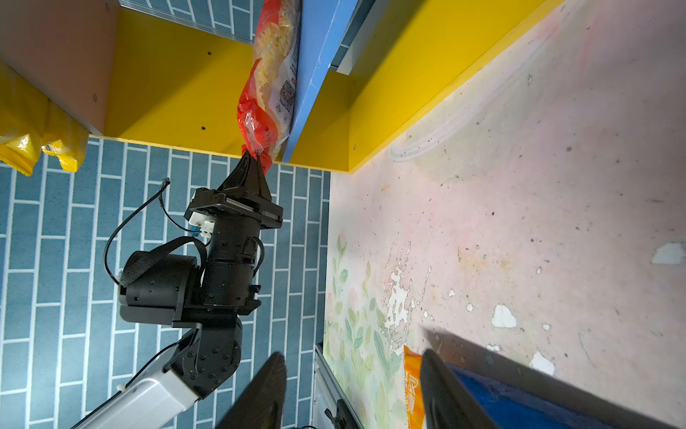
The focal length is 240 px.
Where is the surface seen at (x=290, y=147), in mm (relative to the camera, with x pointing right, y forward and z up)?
(-92, 383, 114)

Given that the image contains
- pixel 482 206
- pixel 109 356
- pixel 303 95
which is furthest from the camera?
pixel 109 356

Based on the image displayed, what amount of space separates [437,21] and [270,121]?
22.2 cm

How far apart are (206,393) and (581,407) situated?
327 mm

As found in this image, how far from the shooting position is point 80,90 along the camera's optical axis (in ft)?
1.000

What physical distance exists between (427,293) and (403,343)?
0.084m

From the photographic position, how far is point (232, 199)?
0.285 metres

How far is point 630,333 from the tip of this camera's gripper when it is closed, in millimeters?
158

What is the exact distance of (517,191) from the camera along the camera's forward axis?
0.626 ft

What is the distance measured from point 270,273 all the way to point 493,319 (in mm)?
555

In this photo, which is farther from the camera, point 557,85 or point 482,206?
point 482,206

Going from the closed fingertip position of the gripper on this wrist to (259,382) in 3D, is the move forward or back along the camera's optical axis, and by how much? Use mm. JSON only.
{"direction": "back", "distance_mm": 17}

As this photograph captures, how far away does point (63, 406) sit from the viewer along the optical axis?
0.492 meters

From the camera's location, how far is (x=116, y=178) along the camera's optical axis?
1.715ft

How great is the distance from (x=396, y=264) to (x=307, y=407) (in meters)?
0.583

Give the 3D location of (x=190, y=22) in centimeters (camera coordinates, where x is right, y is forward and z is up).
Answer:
(-36.6, 56.0, 43.8)

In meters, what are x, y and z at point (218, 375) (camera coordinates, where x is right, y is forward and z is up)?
(-0.144, 0.268, -0.156)

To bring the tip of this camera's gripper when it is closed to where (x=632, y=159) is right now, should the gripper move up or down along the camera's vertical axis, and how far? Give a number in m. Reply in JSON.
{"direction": "up", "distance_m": 0.084}

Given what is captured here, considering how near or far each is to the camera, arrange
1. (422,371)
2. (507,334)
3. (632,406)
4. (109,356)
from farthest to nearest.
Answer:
(109,356), (507,334), (632,406), (422,371)

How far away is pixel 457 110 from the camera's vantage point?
25.1cm

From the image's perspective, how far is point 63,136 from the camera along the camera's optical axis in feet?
0.955

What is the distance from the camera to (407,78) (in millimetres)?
316

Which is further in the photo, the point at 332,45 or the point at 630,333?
the point at 332,45

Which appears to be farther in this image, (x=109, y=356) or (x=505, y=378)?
(x=109, y=356)

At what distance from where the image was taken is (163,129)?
14.92 inches

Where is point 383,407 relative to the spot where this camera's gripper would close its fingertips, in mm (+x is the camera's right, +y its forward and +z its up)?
(52, 259, -199)

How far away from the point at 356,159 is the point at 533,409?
1.290ft
